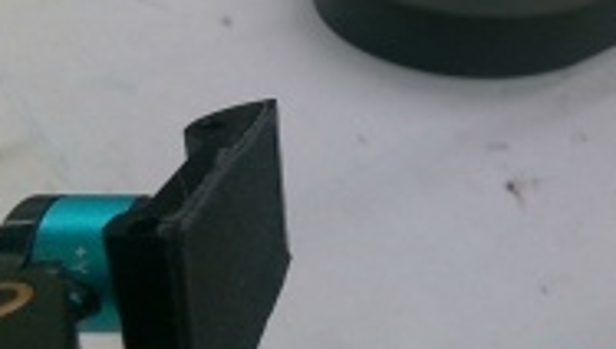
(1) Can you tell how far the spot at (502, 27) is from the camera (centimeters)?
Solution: 26.8 cm
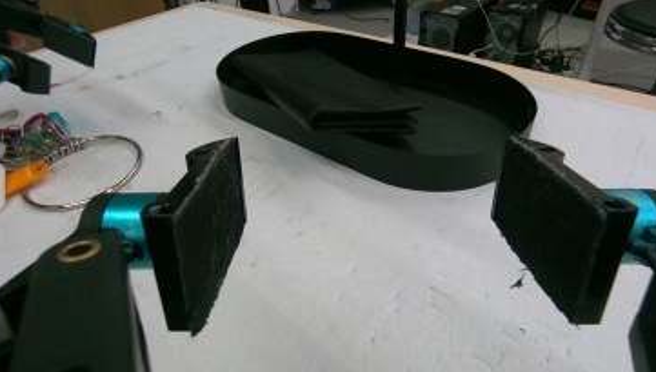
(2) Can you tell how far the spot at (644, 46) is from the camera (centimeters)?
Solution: 80.2 cm
